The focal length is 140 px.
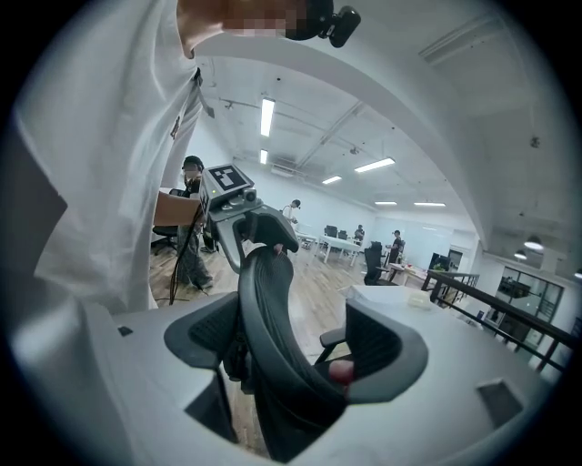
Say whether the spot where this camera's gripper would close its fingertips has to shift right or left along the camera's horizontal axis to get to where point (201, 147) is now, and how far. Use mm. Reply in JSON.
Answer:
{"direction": "left", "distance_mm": 2153}

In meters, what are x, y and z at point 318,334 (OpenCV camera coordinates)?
(0.292, 1.118, 1.272)

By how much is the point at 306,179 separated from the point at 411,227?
468.7 centimetres

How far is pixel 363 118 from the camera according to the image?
210.7 cm

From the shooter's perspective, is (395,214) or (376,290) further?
(395,214)

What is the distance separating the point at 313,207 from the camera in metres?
5.354

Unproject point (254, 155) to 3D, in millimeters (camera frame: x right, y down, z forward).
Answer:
(-1456, -2948, 4836)

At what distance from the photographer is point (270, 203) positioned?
17.029ft

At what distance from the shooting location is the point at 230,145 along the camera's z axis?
156.89 inches

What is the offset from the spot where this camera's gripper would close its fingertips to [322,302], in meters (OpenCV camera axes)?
(0.463, 1.012, 1.787)

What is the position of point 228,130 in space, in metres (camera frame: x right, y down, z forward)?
(-1.733, -2.769, 3.093)

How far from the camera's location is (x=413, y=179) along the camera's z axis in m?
3.613

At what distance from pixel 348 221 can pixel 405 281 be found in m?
3.426

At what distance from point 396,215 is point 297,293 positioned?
5.691 metres

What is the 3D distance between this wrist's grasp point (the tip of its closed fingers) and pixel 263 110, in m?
2.669

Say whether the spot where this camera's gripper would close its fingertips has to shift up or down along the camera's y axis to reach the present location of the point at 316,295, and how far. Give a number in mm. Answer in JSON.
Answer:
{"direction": "down", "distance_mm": 979}

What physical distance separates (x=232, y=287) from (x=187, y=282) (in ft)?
1.939

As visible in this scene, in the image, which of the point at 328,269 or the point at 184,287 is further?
the point at 328,269

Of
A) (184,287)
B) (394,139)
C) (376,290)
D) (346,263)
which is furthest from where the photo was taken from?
(346,263)

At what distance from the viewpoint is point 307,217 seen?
537.6cm

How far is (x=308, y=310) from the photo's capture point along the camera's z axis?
5.429 ft

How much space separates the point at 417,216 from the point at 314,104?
17.737 feet

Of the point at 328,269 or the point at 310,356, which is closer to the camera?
the point at 310,356

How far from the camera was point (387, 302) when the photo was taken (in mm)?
800

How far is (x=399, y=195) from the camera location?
198.56 inches

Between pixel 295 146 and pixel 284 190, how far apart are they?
1.715m

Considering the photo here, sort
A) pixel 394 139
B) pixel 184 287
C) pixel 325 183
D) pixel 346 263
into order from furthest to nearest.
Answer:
pixel 325 183, pixel 346 263, pixel 394 139, pixel 184 287
